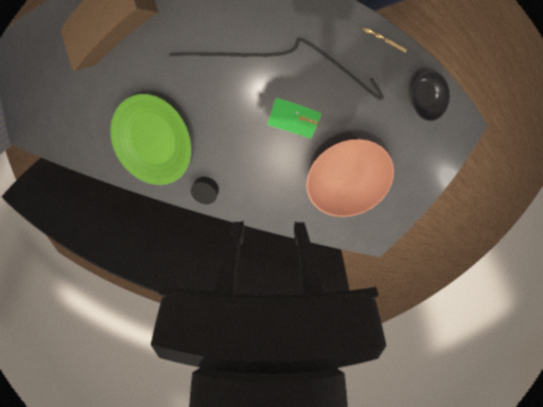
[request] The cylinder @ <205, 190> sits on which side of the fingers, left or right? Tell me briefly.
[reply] The cylinder @ <205, 190> lies to the gripper's left.
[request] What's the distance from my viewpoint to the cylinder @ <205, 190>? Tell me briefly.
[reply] The cylinder @ <205, 190> has a depth from the camera of 42 centimeters.
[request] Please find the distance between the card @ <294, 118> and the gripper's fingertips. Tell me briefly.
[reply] Distance from the claw tips to the card @ <294, 118> is estimated at 25 centimeters.
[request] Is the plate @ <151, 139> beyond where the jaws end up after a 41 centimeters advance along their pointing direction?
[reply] No
